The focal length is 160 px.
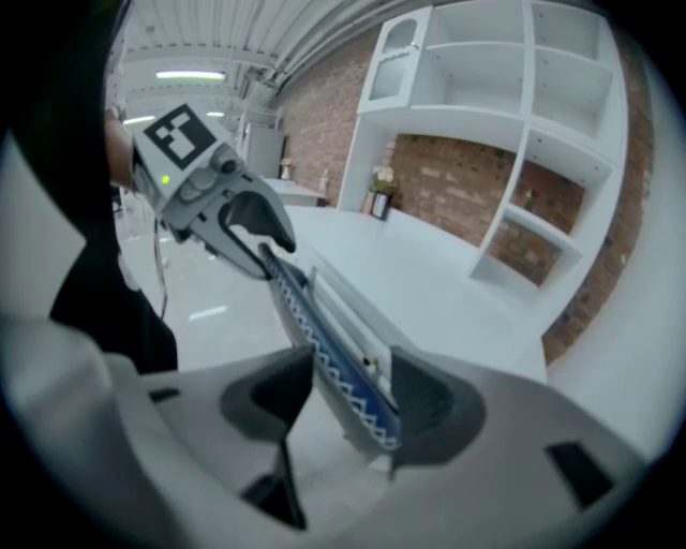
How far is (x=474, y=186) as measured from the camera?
22.05 inches

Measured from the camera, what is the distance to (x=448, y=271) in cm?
44.0

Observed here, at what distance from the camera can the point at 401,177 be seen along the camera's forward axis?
833 mm

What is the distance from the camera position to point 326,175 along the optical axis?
4.470 ft

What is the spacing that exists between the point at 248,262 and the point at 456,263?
0.633 m

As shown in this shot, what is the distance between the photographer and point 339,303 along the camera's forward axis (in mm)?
334

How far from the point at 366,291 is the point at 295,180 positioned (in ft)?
7.084

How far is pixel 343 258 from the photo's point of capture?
1.221 ft

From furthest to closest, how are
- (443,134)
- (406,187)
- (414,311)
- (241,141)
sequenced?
1. (241,141)
2. (406,187)
3. (443,134)
4. (414,311)

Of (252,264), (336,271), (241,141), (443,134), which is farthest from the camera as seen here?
(241,141)

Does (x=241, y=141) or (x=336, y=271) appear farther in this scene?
(x=241, y=141)

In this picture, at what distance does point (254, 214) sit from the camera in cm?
18.2

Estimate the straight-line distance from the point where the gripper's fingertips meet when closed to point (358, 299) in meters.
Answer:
0.179

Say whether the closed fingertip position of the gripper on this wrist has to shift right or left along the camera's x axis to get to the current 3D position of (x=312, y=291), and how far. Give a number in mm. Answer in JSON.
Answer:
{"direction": "left", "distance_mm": 91}

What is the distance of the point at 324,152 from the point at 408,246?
139.4 cm

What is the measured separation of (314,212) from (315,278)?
418 millimetres

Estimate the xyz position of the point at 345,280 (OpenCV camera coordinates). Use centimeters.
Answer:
(-0.4, 2.3, 30.5)

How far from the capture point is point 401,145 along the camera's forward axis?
77.8cm

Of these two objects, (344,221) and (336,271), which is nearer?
(336,271)

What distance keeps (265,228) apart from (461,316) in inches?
14.42

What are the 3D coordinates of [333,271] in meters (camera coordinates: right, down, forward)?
(-0.029, 0.007, 0.335)

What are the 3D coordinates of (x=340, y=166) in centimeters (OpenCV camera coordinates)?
(-6.4, -87.1, 123.2)

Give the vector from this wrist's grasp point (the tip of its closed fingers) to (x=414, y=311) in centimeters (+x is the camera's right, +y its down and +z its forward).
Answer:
(12.1, 2.1, 15.1)

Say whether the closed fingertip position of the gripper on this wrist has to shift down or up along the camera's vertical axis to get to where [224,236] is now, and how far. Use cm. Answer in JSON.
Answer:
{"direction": "up", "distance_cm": 8.4}

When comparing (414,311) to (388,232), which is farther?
(388,232)

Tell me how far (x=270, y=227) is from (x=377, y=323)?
0.214 meters

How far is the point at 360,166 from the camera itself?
77.9 centimetres
